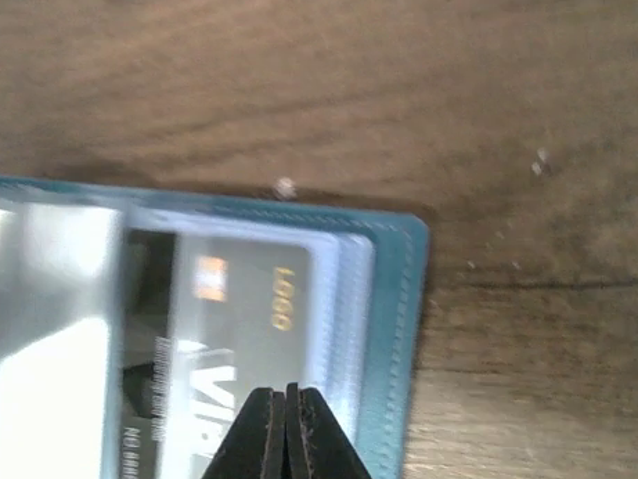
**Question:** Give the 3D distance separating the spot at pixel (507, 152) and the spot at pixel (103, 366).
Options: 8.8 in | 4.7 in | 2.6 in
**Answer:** 4.7 in

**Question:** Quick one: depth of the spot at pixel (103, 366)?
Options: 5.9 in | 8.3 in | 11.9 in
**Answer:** 5.9 in

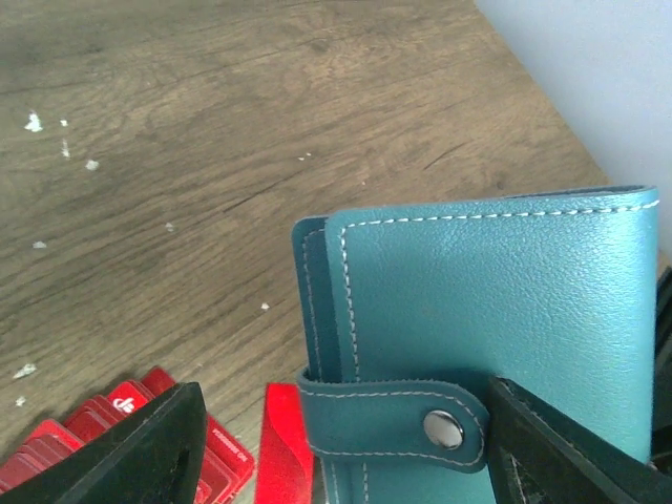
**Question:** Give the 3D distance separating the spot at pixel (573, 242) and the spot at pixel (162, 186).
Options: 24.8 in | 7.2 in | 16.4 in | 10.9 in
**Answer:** 10.9 in

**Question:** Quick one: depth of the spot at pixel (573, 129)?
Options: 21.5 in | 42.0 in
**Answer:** 21.5 in

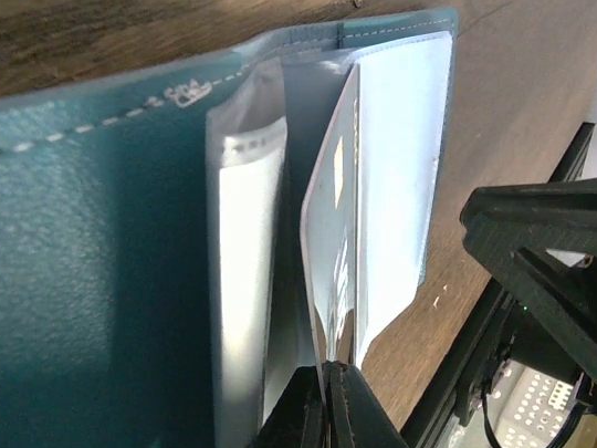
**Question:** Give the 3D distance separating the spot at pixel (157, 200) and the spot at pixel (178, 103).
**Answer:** 0.6 in

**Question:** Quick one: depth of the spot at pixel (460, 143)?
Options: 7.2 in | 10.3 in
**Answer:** 7.2 in

